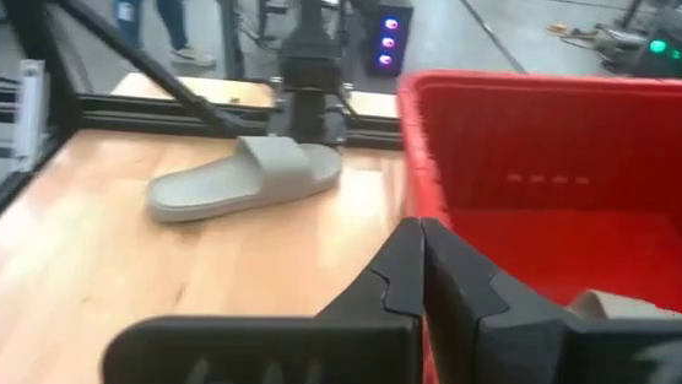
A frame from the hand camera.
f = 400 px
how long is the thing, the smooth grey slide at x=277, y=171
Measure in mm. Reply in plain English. The overall length of the smooth grey slide at x=277, y=171 works out to 261 mm.
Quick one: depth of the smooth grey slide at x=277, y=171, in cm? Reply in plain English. In camera coordinates, the smooth grey slide at x=277, y=171 has a depth of 51.9 cm.
